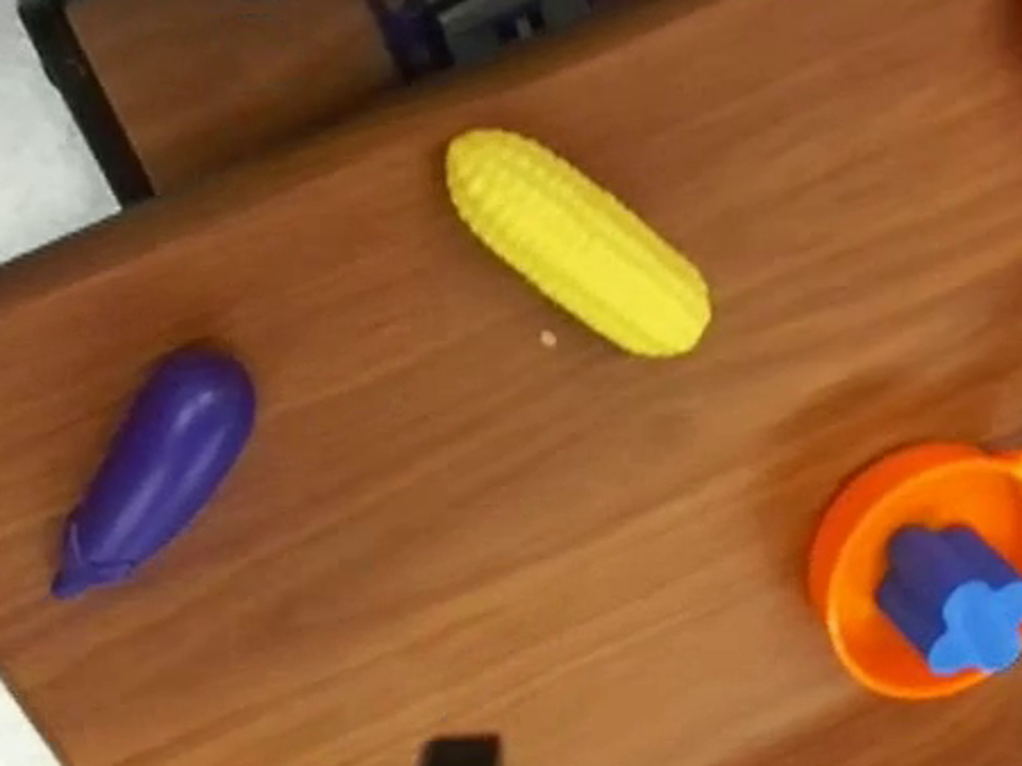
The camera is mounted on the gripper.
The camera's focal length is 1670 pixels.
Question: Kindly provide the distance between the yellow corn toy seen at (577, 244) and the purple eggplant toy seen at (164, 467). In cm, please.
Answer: 13.1cm

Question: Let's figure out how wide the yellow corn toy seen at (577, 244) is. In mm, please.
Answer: 33mm

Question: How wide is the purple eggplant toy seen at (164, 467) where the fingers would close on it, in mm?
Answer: 31mm

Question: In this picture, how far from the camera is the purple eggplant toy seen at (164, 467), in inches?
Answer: 18.3in

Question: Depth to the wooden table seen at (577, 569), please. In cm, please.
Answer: 54.5cm

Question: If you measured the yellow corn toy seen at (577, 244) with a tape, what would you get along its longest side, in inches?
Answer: 3.4in

